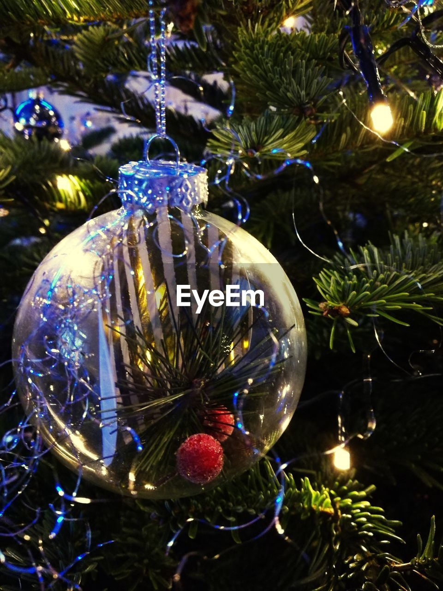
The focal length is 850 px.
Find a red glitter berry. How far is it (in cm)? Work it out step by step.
Pixel: (200, 458)
Endpoints: (194, 483), (206, 433)
Apparent size = sqrt((206 - 194)**2 + (483 - 433)**2) = 51 px
True size ~ 1.4 cm
Distance = focal length * true size / apparent size = 850 * 1.4 / 51 = 23.3 cm
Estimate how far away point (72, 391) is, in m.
0.226
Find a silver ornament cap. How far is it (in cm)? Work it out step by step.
Pixel: (162, 185)
Endpoints: (118, 183), (207, 187)
Apparent size = sqrt((207 - 118)**2 + (187 - 183)**2) = 89 px
True size ~ 2.4 cm
Distance = focal length * true size / apparent size = 850 * 2.4 / 89 = 22.9 cm
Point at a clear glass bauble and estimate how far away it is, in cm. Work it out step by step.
Pixel: (159, 345)
Endpoints: (147, 496), (171, 165)
Apparent size = sqrt((171 - 147)**2 + (496 - 165)**2) = 332 px
True size ~ 9.0 cm
Distance = focal length * true size / apparent size = 850 * 9.0 / 332 = 23.0 cm
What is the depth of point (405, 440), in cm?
28.4
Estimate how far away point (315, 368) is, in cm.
34.1
